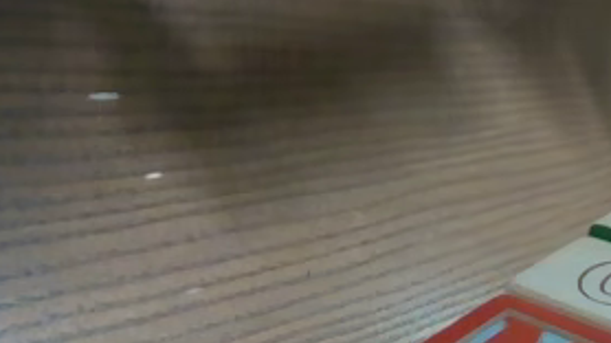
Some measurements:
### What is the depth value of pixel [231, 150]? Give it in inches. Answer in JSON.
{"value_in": 6.4}

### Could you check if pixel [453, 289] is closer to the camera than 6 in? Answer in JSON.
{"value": false}

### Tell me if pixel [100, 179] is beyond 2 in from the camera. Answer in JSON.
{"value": true}

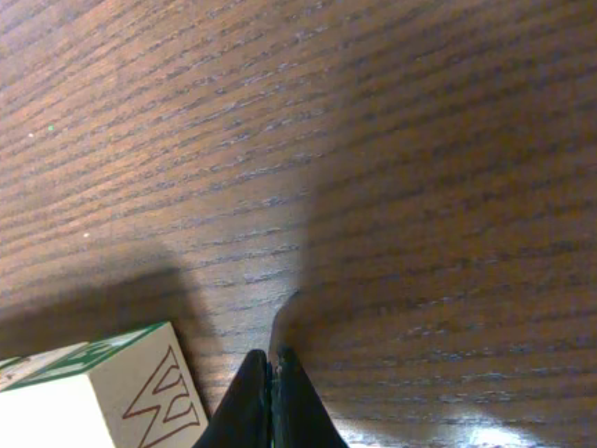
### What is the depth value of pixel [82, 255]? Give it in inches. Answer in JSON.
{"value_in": 4.5}

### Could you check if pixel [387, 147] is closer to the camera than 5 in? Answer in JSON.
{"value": true}

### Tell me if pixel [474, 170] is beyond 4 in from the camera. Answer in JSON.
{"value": false}

